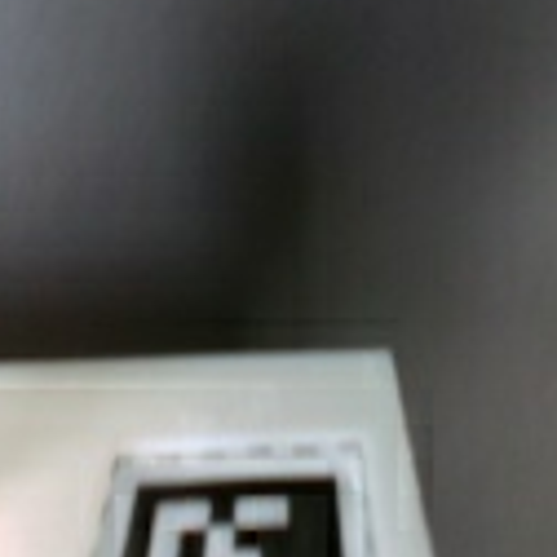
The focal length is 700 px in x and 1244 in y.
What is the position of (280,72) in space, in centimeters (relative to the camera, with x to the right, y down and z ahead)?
(0.0, -1.8, 11.0)

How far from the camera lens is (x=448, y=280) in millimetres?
117

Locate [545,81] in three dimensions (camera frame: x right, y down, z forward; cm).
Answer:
(4.3, -1.8, 11.2)

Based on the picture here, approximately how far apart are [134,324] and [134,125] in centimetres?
1.9

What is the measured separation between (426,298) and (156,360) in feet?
0.150

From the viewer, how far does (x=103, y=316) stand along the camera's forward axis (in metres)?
0.116

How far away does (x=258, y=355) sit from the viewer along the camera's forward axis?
11.7 cm

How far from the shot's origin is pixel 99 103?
11.0 cm

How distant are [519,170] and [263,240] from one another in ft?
0.141

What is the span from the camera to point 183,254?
0.375 feet

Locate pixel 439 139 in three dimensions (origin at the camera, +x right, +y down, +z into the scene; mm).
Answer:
(26, -13, 113)

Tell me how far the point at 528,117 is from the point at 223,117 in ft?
0.162

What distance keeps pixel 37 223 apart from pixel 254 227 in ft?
0.113

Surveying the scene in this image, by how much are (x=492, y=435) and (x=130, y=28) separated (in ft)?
0.238

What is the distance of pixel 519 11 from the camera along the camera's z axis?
0.110 meters

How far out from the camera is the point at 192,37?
108 mm

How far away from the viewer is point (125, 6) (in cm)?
10.7

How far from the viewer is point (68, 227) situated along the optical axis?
11.3 centimetres
